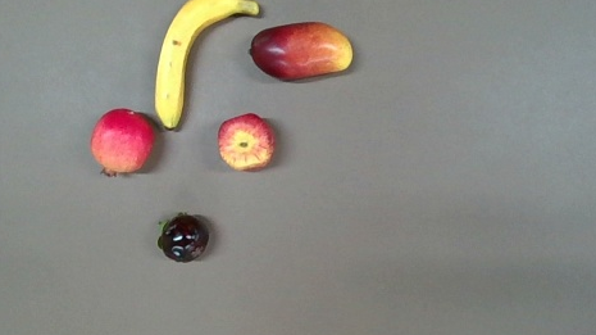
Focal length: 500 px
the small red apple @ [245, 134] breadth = 0.067 meters
